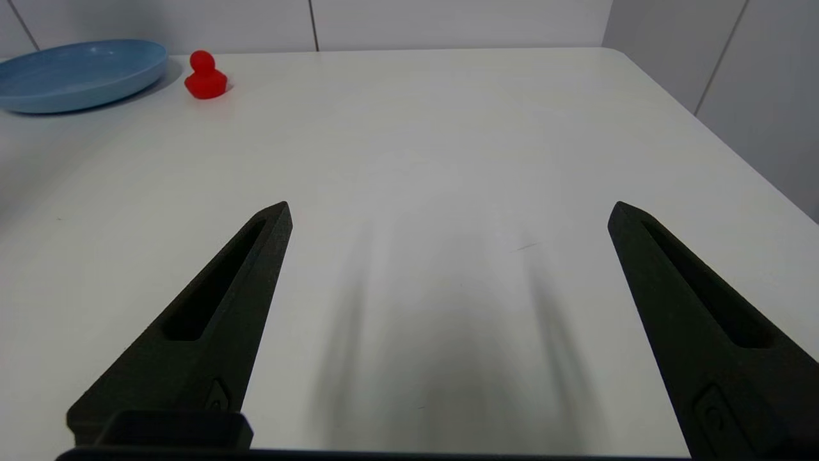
> Set the gripper width for the duck: how wide is it?
1: 60 mm
2: 38 mm
2
> distance camera the plate
1: 336 mm
2: 149 mm
3: 505 mm
4: 224 mm
3
> Roughly how far is the plate seen at x=77, y=73 from the duck seen at x=206, y=77 in the actual scene?
1: 201 mm
2: 432 mm
1
> Say the depth of the duck.
1: 1754 mm
2: 1110 mm
3: 702 mm
4: 444 mm
4
